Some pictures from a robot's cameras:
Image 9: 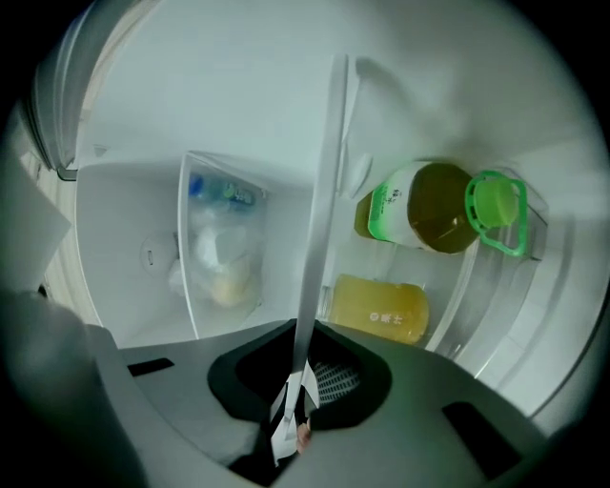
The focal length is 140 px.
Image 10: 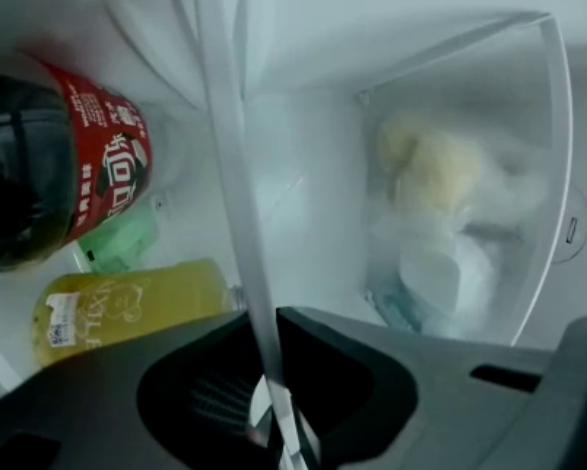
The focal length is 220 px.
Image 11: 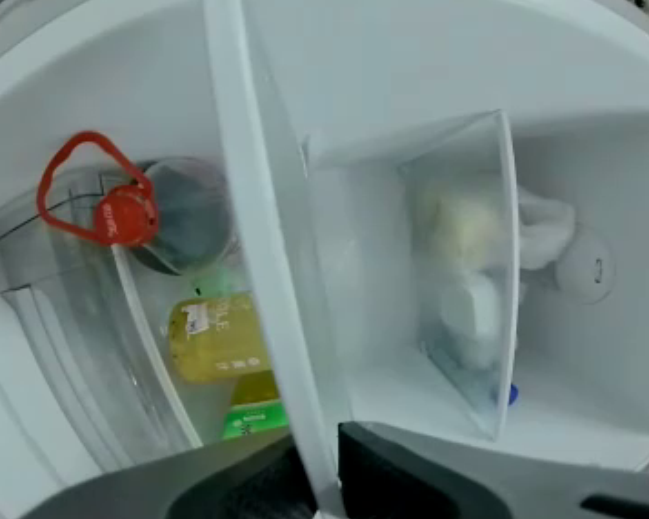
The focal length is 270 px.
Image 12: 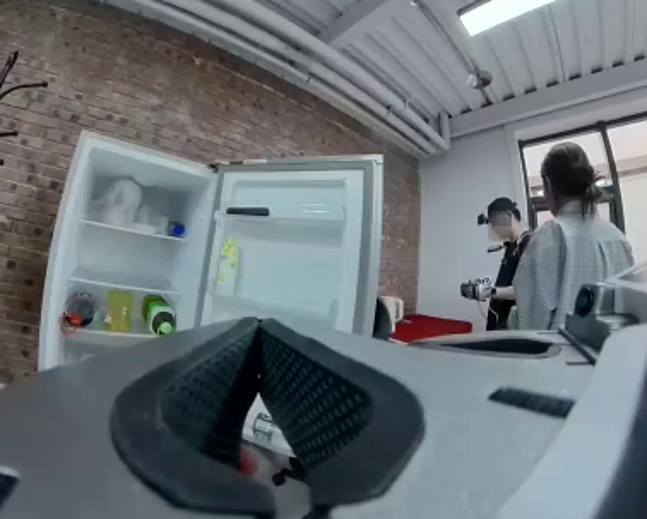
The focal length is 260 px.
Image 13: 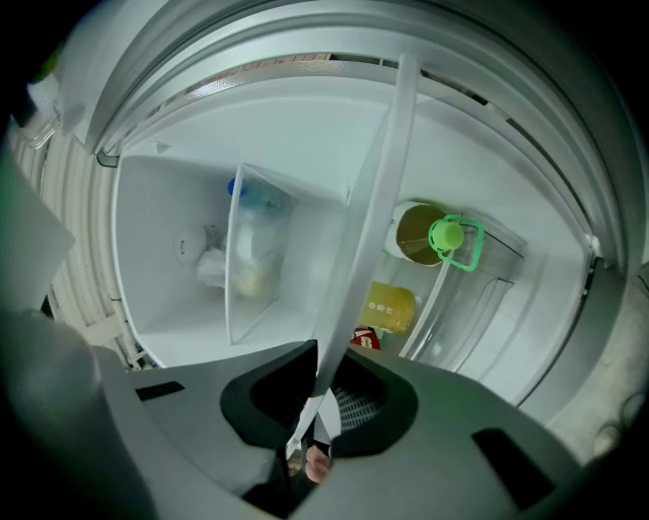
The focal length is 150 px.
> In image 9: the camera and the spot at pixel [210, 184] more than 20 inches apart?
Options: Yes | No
No
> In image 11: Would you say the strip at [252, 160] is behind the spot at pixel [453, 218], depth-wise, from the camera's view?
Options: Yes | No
No
